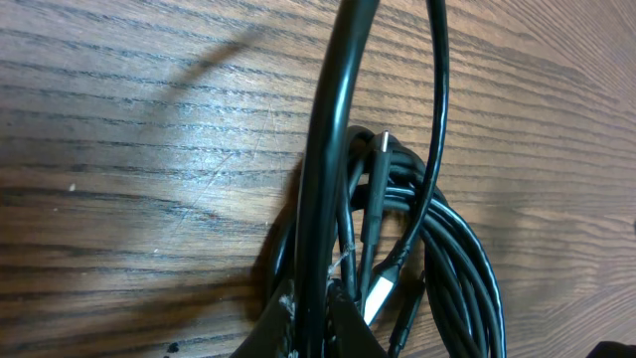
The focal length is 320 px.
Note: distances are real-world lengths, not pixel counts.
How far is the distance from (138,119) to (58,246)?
1.47 inches

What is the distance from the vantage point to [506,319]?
0.20 meters

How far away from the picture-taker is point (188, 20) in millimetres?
95

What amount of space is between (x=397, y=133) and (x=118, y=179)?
10.9 cm

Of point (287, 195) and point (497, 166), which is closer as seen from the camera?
point (287, 195)

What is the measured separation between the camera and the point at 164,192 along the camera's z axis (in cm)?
9.2

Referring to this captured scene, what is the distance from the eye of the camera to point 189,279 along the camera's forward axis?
9.6 centimetres

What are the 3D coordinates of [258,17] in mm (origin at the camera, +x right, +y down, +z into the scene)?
(-20, -55, 108)

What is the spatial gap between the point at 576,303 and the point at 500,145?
18.2 centimetres

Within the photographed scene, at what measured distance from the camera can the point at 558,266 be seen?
24.9 centimetres

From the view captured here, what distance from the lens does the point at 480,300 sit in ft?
0.43

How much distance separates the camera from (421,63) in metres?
0.15

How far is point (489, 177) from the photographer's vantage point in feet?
0.62

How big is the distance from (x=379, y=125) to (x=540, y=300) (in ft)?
0.65

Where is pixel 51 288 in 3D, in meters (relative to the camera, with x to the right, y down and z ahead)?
(-0.065, 0.027, 0.078)

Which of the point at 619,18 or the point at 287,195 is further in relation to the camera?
the point at 619,18

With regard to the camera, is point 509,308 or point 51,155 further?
point 509,308

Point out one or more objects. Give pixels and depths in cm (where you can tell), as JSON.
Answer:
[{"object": "cables", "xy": [437, 250]}, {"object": "silver-tipped plug", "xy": [383, 144], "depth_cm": 12.3}]
